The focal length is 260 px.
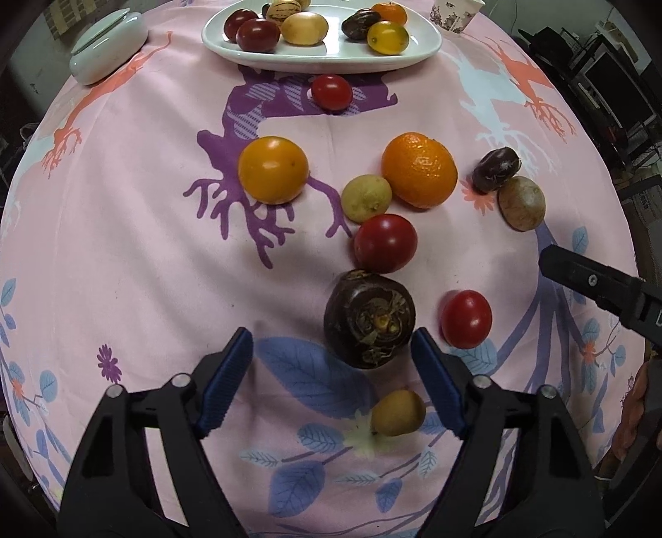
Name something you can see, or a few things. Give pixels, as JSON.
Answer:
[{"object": "far-edge plate", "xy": [426, 46]}]

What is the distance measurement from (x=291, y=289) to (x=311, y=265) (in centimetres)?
1.8

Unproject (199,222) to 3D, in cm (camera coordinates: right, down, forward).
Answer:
(-8.0, -2.5, 14.0)

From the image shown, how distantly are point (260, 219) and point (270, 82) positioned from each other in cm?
13.1

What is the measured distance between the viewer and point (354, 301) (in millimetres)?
113

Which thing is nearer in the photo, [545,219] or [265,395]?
[265,395]

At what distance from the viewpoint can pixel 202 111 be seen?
0.517ft

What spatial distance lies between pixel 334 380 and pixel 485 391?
82 mm

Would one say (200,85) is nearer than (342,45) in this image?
Yes

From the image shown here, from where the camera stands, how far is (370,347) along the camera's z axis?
109 millimetres

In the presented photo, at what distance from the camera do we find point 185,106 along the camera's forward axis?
15.8 cm

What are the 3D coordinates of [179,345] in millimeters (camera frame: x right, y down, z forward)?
(-87, 47, 122)

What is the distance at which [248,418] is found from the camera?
11.6cm

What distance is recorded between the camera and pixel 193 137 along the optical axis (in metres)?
0.152

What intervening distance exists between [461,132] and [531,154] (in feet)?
0.290

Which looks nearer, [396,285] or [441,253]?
[396,285]

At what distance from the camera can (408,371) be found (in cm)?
12.9

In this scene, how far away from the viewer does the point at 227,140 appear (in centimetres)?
15.3
